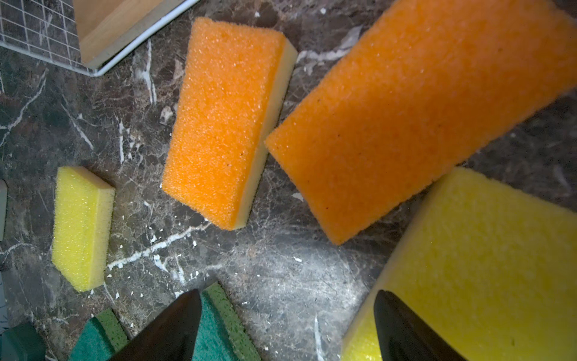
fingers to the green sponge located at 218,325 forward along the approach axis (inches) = 1.1
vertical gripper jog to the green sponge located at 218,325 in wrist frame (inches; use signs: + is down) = 2.4
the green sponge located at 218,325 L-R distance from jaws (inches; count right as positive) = -1.9
